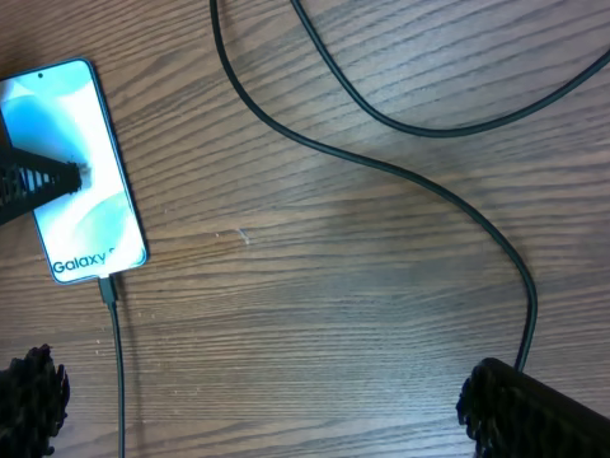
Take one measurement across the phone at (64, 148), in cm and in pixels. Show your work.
Physical span ≈ 16.4 cm
Edges: (41, 68), (102, 276)
Apparent span = sqrt((102 - 41)^2 + (276 - 68)^2) = 217 px
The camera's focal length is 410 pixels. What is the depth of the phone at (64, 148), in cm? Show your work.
Distance from the camera = focal length * physical span / apparent span = 410 * 16.4 / 217 = 31.0 cm
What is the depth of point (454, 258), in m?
0.256
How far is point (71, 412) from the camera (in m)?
0.381
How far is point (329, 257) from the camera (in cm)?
28.0
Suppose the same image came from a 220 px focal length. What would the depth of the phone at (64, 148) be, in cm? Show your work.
Distance from the camera = focal length * physical span / apparent span = 220 * 16.4 / 217 = 16.6 cm
